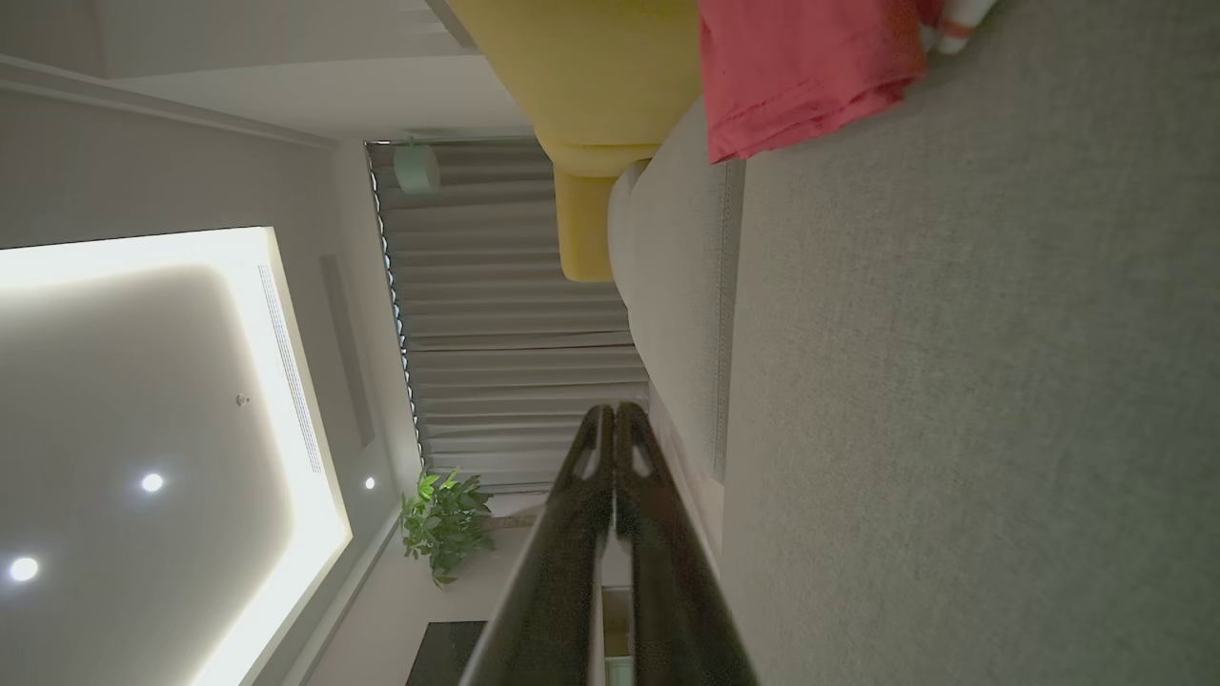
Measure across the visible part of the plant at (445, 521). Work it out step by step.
Physical size ~ 69.7 cm
Opposite edges: (442, 482), (451, 581)
Apparent size = sqrt((451 - 442)**2 + (581 - 482)**2) = 99 px
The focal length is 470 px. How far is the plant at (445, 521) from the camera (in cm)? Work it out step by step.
Distance = focal length * physical size / apparent size = 470 * 69.7 / 99 = 330.9 cm
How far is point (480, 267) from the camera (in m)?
3.528
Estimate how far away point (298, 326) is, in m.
2.903
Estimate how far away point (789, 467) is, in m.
0.261
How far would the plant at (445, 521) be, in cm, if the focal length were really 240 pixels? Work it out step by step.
Distance = focal length * physical size / apparent size = 240 * 69.7 / 99 = 169.0 cm
